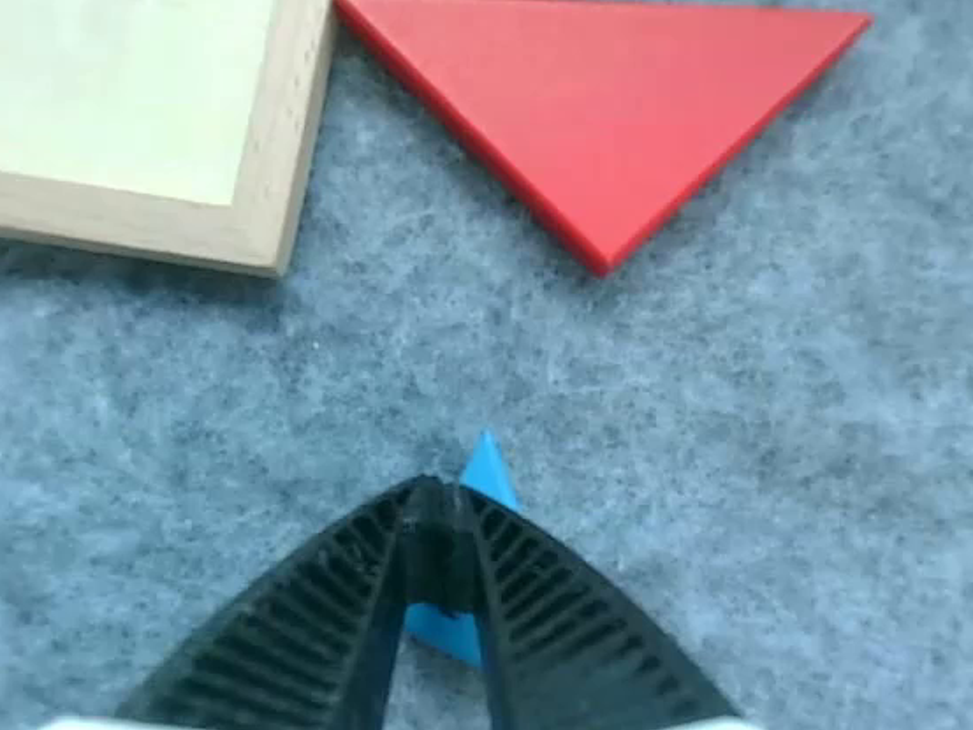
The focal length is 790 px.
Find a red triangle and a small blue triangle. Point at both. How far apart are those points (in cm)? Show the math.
Red triangle: at (604, 108), depth ~ 13.6 cm
Small blue triangle: at (447, 632), depth ~ 12.1 cm
Offset in the image plane ~ 8.8 cm
Depth offset = 13.6 - 12.1 = 1.5 cm
Total distance = sqrt(offset in the image plane**2 + depth offset**2) = sqrt(8.8**2 + 1.5**2) = 8.9 cm
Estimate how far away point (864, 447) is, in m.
0.138
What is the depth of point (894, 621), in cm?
13.3
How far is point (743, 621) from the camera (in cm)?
13.3
